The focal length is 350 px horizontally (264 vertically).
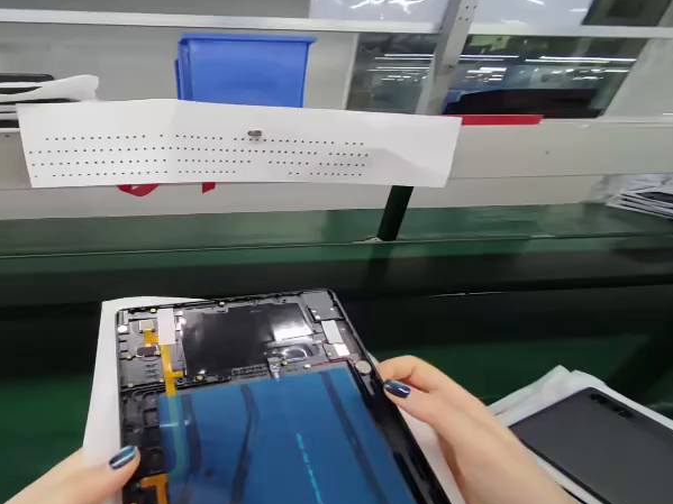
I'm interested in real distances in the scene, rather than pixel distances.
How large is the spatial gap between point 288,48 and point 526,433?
0.72 metres

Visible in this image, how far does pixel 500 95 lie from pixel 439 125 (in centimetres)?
66.6

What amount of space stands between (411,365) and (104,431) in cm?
19.9

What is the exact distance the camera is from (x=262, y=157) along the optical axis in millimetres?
242

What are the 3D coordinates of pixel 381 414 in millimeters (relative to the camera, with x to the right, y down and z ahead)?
(24, 128, 223)

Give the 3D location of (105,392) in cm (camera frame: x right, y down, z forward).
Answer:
(-12.4, 10.3, 16.3)

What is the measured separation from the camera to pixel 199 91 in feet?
1.66

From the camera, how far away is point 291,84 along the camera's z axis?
560mm

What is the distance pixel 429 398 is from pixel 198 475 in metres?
0.13

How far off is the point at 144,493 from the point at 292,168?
10.38 inches

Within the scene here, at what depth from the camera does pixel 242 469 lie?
169 millimetres

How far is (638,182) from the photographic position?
2186 mm

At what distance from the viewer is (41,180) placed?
174 mm

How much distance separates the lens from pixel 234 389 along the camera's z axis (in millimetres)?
194

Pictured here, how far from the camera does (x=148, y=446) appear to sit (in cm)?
15.6

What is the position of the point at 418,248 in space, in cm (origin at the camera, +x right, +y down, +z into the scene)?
(25.3, -1.5, 131.7)

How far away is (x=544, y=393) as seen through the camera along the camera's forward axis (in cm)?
50.6

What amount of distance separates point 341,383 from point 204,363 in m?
0.09
